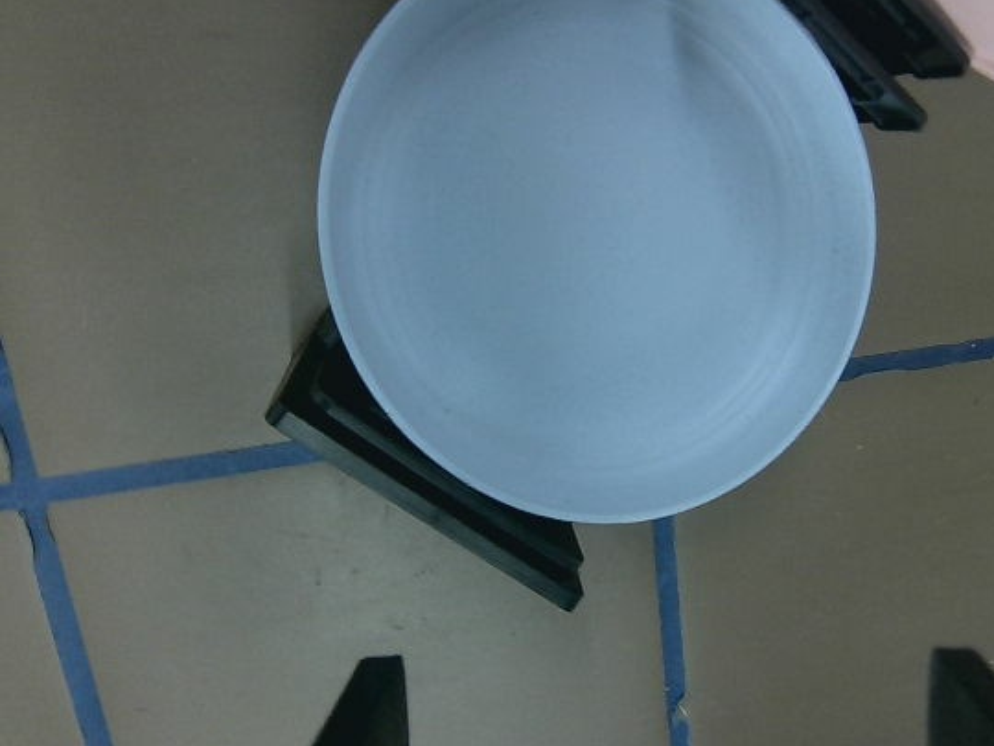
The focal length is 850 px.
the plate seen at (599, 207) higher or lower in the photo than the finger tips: higher
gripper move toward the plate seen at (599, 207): left 1.2 cm, up 9.9 cm, forward 16.9 cm
